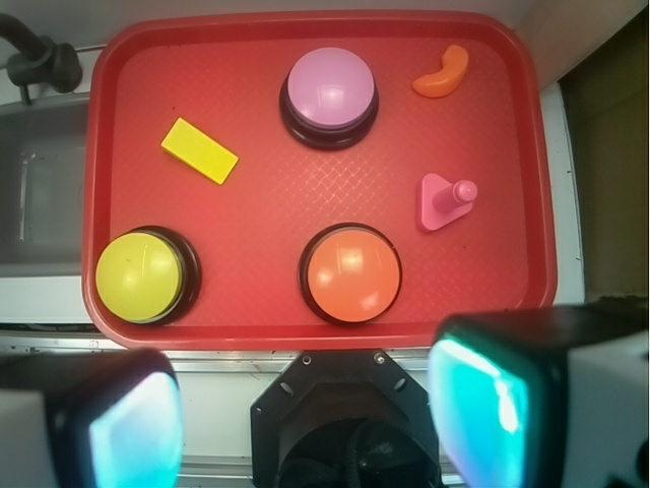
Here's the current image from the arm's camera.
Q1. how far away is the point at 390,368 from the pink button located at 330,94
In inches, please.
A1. Around 9.1 in

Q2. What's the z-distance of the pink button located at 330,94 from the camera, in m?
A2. Around 0.272 m

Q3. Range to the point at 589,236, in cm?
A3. Around 29.9 cm

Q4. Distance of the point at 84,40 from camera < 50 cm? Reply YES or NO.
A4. YES

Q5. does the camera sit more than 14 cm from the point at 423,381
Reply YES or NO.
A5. YES

